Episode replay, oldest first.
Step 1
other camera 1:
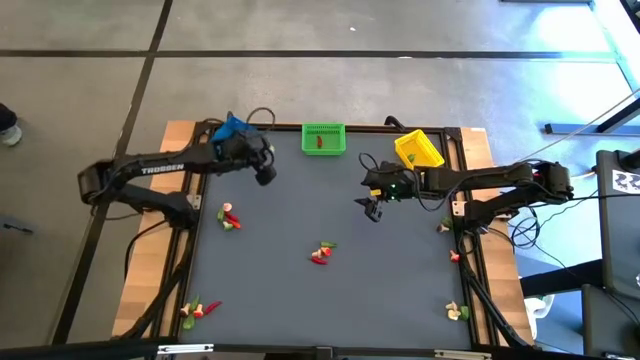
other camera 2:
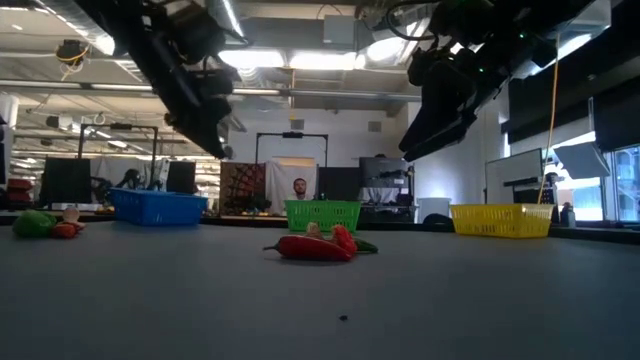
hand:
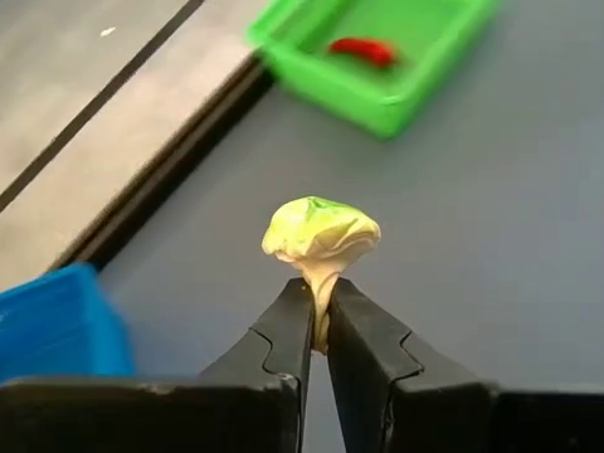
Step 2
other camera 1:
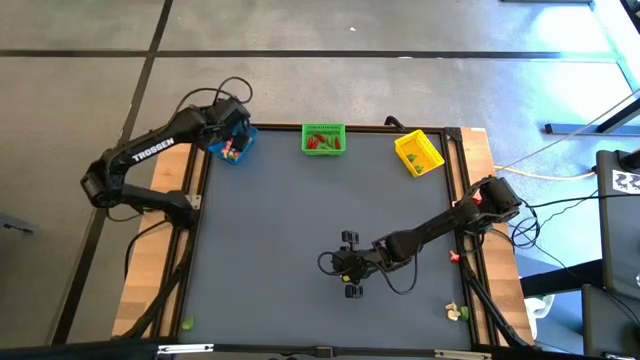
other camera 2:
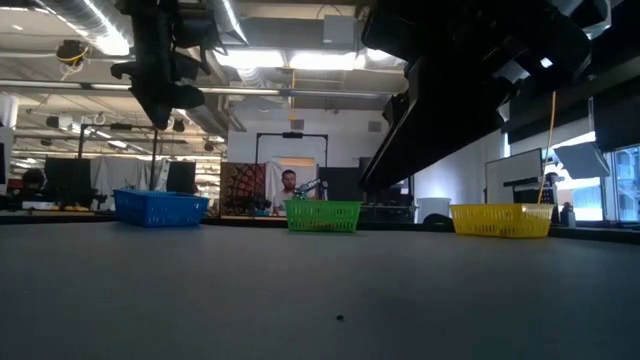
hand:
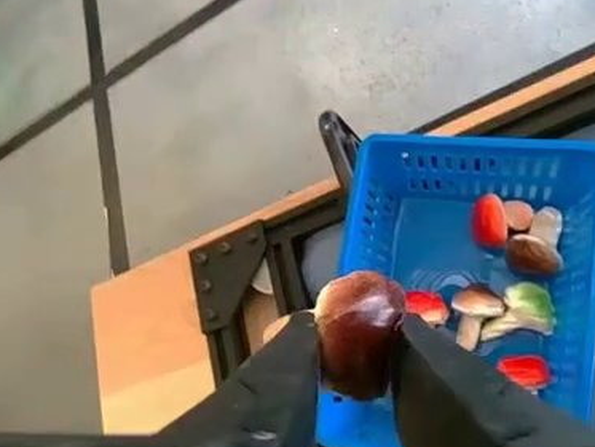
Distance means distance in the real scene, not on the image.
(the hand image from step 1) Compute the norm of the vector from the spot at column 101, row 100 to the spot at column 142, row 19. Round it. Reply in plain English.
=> From the spot at column 101, row 100 to the spot at column 142, row 19 it is 0.4 m.
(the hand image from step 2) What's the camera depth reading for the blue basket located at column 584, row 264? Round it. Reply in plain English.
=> Measured from the camera, the blue basket located at column 584, row 264 is 0.2 m away.
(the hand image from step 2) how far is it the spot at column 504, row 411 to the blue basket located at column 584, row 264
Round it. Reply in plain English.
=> A string stretched from the spot at column 504, row 411 to the blue basket located at column 584, row 264 would measure 0.2 m.
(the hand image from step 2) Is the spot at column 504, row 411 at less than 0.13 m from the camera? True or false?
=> true
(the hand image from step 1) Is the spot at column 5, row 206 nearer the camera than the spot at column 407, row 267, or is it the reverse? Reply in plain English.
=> Measured from the camera, the closer of the spot at column 5, row 206 and the spot at column 407, row 267 is the spot at column 407, row 267.
